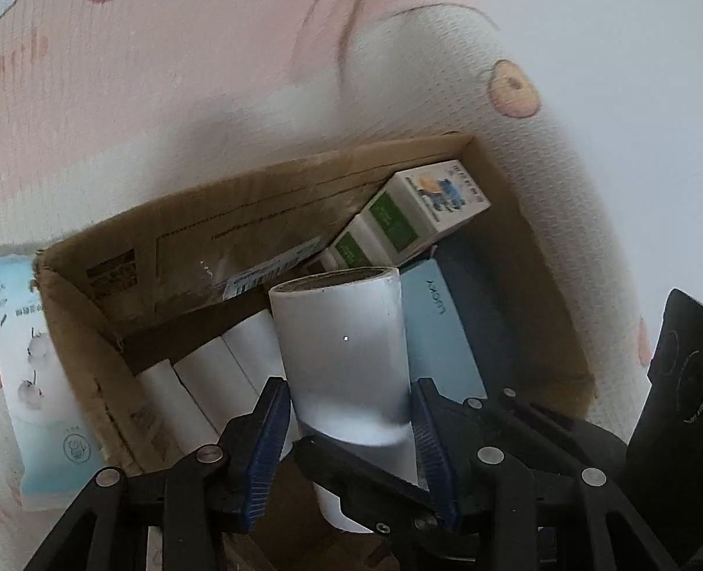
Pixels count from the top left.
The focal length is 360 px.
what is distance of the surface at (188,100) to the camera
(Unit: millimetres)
303 mm.

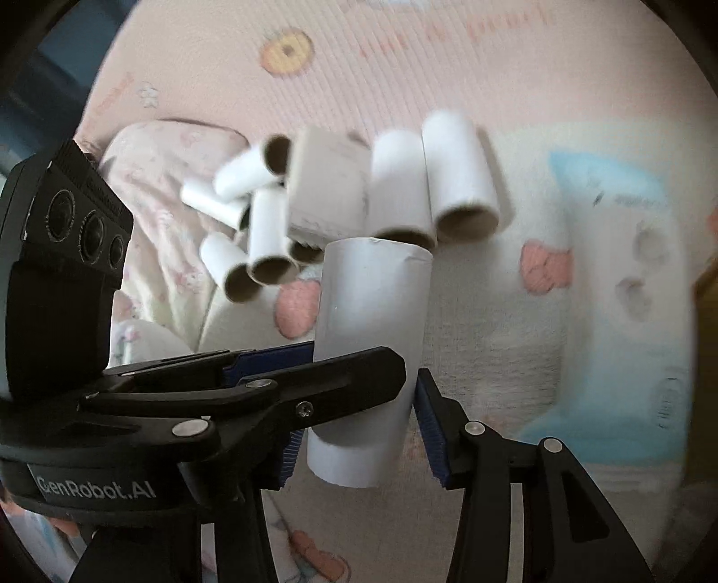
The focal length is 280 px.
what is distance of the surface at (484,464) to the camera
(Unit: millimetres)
58 mm.

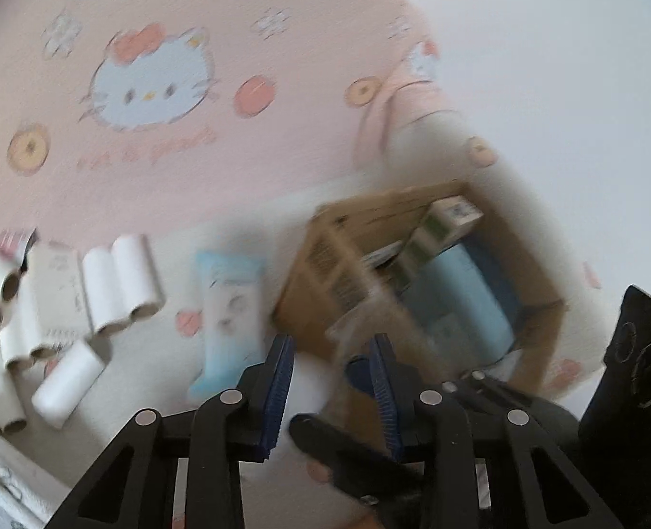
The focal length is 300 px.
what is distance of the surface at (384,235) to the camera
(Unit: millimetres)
342 mm.

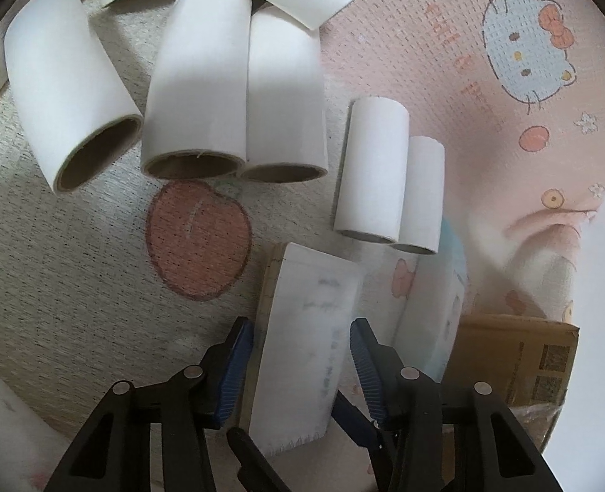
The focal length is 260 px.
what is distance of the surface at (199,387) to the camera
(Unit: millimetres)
67 mm.

